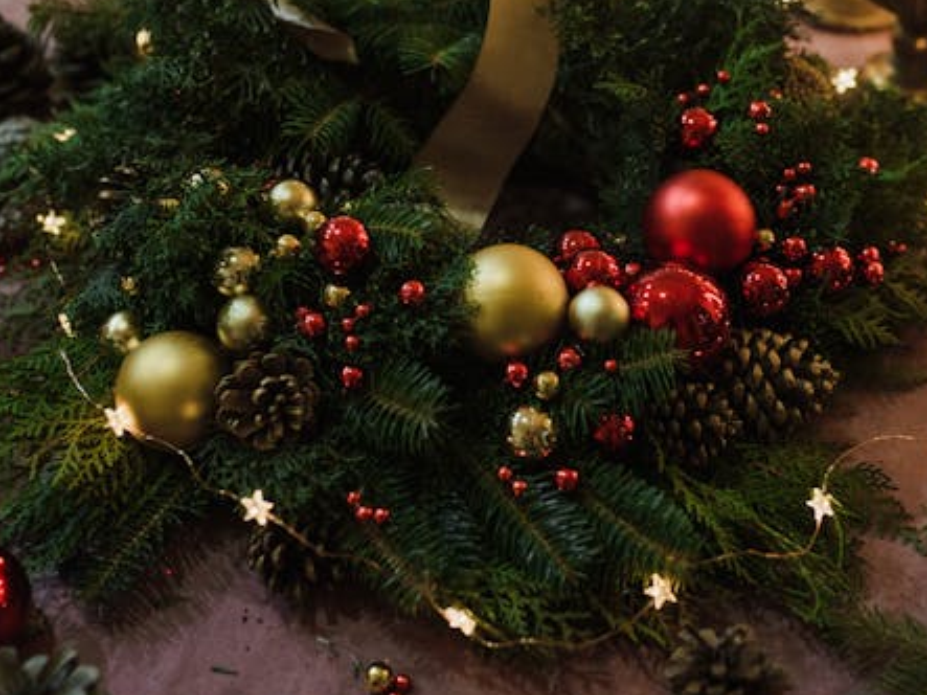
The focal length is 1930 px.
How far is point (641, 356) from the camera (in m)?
0.949
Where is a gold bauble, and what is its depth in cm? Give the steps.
Location: (170, 386)
Endpoints: (160, 438), (181, 331)
Size in the image = √((181 − 160)² + (438 − 331)²) = 109 px
Actual size ≈ 5.4 cm
Distance from the camera = focal length × actual size / size in the image = 1930 × 5.4 / 109 = 95.6 cm
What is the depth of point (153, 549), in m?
0.943
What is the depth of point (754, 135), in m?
1.037
